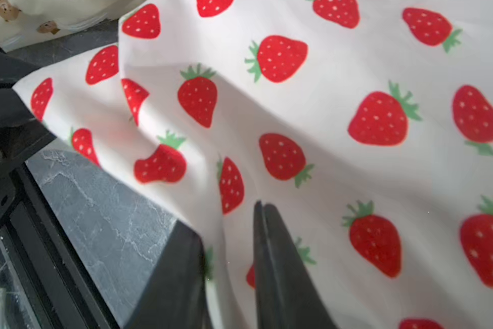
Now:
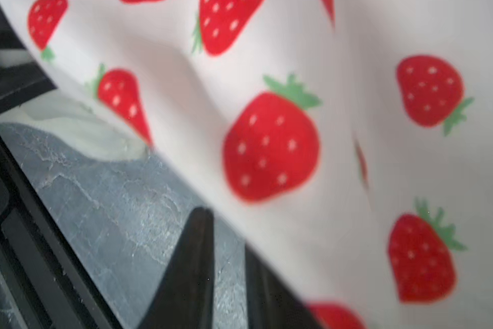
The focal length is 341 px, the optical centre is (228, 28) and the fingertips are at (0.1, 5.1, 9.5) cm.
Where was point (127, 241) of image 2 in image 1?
[117, 237]
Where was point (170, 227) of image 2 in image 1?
[154, 226]
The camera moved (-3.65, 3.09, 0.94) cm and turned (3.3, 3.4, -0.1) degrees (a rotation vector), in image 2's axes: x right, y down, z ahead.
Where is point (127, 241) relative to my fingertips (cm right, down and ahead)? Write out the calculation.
In image 1: (117, 237)
Lens distortion: small
Without the rotation = (117, 237) rotated by (-3.3, -3.4, 0.1) degrees = (89, 270)
Shift in x = 89 - 127 = -38 px
Pixels from centre = 89 - 228 = -139 px
Depth = (focal length * move right - pixels from centre * move ahead) / shift = (341 * (-3.65) - (-139) * 0.94) / (-38) = (-1244.65 - (-130.66)) / (-38) = -1113.99 / (-38) = 29.3 cm
Right of the camera ~ -8.7 cm
Down from the camera ~ 17.1 cm
From the fingertips = (right, down, depth) - fingertips = (-8.7, 17.1, 29.3) - (0.1, 5.1, 9.5) = (-8.8, 12.0, 19.8) cm
If I closed now, would that point be between the fingertips? no
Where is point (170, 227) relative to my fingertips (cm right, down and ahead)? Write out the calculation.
In image 1: (154, 226)
Lens distortion: small
Without the rotation = (154, 226) rotated by (-3.3, -3.4, 0.1) degrees = (129, 256)
Shift in x = 129 - 170 = -41 px
Pixels from centre = 129 - 228 = -99 px
Depth = (focal length * move right - pixels from centre * move ahead) / shift = (341 * (-3.65) - (-99) * 0.94) / (-41) = (-1244.65 - (-93.06)) / (-41) = -1151.59 / (-41) = 28.1 cm
Right of the camera ~ -4.8 cm
Down from the camera ~ 15.3 cm
From the fingertips = (right, down, depth) - fingertips = (-4.8, 15.3, 28.1) - (0.1, 5.1, 9.5) = (-4.9, 10.2, 18.6) cm
If I closed now, would that point be between the fingertips? no
